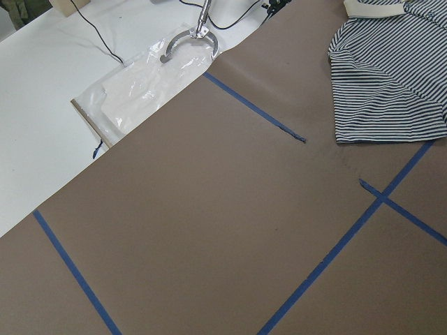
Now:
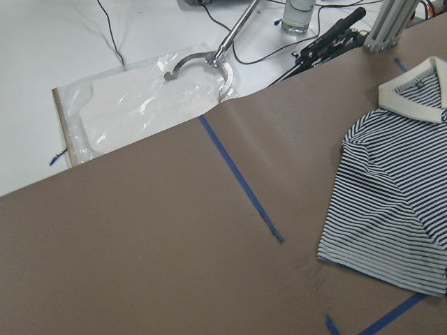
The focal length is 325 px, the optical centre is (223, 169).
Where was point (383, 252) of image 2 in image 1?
[389, 122]
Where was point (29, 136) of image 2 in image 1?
[66, 142]
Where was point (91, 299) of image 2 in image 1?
[171, 226]
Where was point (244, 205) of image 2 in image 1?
[265, 125]
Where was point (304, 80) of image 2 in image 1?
[280, 18]
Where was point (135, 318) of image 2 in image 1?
[210, 229]
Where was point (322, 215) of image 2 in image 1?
[330, 112]
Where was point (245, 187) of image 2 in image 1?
[261, 112]
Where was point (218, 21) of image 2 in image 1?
[189, 2]
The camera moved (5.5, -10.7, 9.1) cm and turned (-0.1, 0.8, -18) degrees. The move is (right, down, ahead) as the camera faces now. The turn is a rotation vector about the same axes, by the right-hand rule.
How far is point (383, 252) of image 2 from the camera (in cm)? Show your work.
Match in image 1: (389, 122)
Lens distortion: small
Without the rotation = (389, 122) rotated by (0.1, -0.8, 18) degrees = (390, 174)
Disparity in y = 174 - 252 = -78 px
Pixels from centre = 174 - 169 = 5 px
Depth = (focal length · move down - pixels from centre · move ahead) / disparity = (325 · (-10.7) - 5 · 9.1) / (-78) = (-3477.5 - 45.5) / (-78) = -3523 / (-78) = 45.2 cm
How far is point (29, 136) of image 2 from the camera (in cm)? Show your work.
Match in image 1: (66, 142)
Lens distortion: small
Without the rotation = (66, 142) rotated by (0.1, -0.8, 18) degrees = (77, 93)
Disparity in x = 77 - 29 = 48 px
Pixels from centre = 77 - 223 = -146 px
Depth = (focal length · move right - pixels from centre · move ahead) / disparity = (325 · 5.5 - (-146) · 9.1) / 48 = (1787.5 - (-1328.6)) / 48 = 3116.1 / 48 = 64.9 cm
